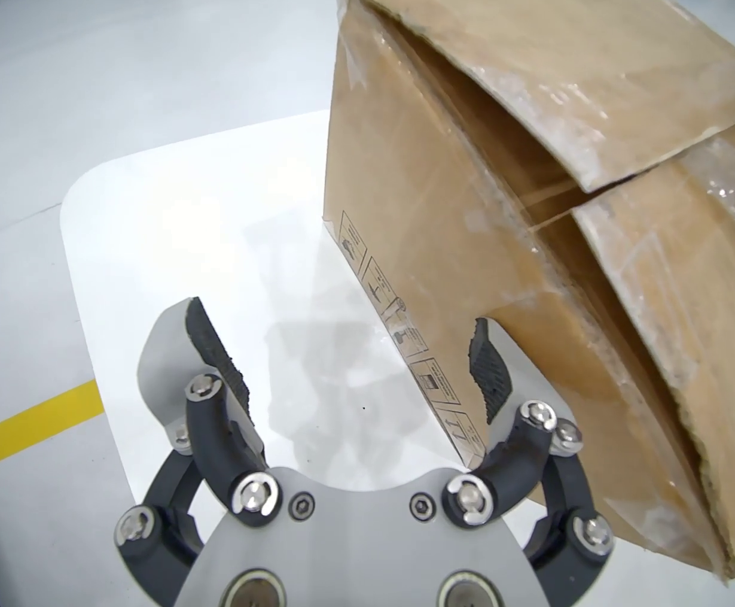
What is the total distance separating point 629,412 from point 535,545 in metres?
0.045

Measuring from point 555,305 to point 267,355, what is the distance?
182 millimetres

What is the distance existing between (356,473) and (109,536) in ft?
2.958

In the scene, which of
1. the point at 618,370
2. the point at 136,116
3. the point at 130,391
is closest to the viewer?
the point at 618,370

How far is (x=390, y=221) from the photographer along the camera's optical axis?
14.2 cm

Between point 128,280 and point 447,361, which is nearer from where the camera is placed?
point 447,361

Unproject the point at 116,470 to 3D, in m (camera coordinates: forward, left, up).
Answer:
(0.679, 0.651, -0.432)

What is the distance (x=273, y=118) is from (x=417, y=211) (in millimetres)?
1181

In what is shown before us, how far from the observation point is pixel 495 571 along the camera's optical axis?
5.0 centimetres

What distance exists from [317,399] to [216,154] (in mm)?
228

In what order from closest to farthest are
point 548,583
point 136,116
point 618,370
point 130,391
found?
point 548,583 < point 618,370 < point 130,391 < point 136,116

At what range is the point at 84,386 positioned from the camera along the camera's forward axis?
71.8 cm

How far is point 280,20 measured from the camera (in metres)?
1.215

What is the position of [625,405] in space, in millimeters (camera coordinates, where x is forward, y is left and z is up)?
(79, -74, -29)

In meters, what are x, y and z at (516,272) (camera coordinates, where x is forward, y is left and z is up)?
(0.091, -0.047, 0.010)

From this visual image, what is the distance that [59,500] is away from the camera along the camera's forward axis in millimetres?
626

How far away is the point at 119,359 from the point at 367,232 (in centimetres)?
19.0

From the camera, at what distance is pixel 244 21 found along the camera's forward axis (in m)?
1.175

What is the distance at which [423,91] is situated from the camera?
0.092 meters

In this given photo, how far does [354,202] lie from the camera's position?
0.168 m

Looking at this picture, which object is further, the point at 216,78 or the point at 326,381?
the point at 216,78

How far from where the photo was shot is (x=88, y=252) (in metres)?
0.201

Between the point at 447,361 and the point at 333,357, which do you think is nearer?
the point at 447,361
